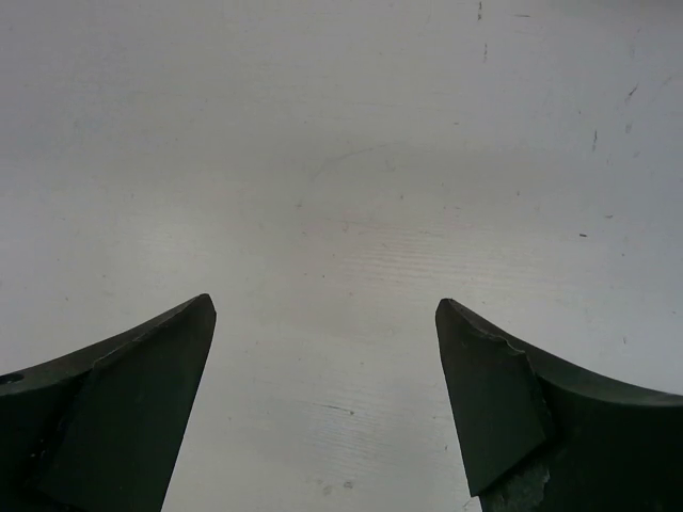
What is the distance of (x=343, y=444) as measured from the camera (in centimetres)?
29.0

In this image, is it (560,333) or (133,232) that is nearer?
(560,333)

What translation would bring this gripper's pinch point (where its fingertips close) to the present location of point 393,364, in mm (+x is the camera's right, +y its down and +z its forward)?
(42, 55, 143)

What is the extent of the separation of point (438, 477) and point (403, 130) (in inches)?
9.70

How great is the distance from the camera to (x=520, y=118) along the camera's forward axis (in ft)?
0.99

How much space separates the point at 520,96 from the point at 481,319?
0.25 m

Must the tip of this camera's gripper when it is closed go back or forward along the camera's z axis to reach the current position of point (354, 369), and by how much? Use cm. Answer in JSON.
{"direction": "forward", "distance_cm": 14.6}

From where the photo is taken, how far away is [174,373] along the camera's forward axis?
0.12 meters

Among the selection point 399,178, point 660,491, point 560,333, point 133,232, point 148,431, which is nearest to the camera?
point 660,491

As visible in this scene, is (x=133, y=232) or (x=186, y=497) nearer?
(x=186, y=497)

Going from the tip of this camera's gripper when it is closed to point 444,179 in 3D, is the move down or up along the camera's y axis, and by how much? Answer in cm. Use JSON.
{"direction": "up", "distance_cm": 7.7}

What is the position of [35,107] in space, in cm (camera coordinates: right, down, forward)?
(-27.4, -13.9, 37.0)

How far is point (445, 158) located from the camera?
307mm

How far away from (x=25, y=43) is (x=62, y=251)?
0.671 ft

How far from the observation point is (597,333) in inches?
10.81

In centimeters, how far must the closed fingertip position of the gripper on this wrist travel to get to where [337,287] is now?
15.6

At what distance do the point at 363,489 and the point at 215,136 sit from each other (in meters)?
0.29

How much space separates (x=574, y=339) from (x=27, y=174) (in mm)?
457

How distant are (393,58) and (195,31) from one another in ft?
0.57

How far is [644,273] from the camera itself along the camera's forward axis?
27.5 cm

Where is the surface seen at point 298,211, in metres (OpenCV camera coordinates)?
(-0.033, -0.039, 0.318)

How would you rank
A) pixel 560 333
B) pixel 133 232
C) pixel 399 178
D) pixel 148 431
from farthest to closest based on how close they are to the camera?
1. pixel 133 232
2. pixel 399 178
3. pixel 560 333
4. pixel 148 431

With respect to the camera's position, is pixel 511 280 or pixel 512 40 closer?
pixel 511 280

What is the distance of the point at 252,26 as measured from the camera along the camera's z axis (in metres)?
0.35

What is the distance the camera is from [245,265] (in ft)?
1.04

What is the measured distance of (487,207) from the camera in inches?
11.70

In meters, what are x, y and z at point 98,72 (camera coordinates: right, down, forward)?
(-0.215, -0.168, 0.365)
